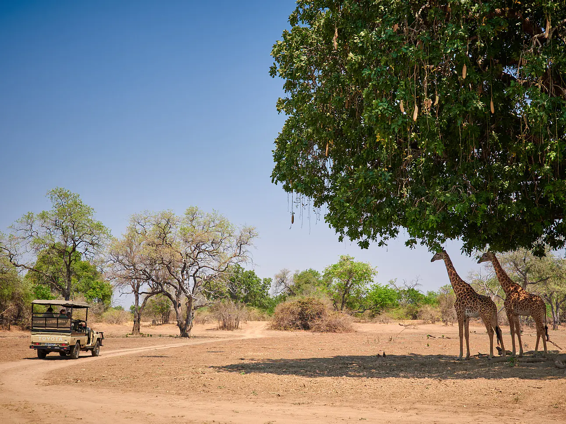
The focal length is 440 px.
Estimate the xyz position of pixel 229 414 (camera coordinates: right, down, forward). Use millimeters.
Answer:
(-973, 3680, 8094)

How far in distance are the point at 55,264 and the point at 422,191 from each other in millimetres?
40186

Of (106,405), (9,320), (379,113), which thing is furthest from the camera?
(9,320)

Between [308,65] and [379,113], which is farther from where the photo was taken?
[308,65]

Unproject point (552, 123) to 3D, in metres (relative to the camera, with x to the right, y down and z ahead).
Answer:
(6.04, -1.98, 9.98)

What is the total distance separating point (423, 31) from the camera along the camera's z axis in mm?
10672

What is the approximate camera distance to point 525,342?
903 inches

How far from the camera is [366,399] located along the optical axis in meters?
9.34

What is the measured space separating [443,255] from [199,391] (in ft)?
34.3

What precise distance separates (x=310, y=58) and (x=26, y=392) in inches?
459

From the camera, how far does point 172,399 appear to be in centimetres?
958

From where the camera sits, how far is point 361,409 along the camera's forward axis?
8445 mm

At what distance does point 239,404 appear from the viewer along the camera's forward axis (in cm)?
905

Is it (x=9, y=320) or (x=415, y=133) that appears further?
(x=9, y=320)

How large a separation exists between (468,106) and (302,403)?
24.8 feet

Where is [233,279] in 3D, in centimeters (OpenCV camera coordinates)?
(-723, 998, 6556)

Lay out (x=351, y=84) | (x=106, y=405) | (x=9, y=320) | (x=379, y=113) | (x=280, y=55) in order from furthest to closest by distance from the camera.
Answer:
(x=9, y=320)
(x=280, y=55)
(x=351, y=84)
(x=379, y=113)
(x=106, y=405)

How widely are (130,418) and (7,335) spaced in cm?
2848

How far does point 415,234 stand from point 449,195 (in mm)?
1391

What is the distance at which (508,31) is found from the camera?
1165 centimetres

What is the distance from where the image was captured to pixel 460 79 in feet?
35.8

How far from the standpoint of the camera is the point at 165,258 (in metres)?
32.8
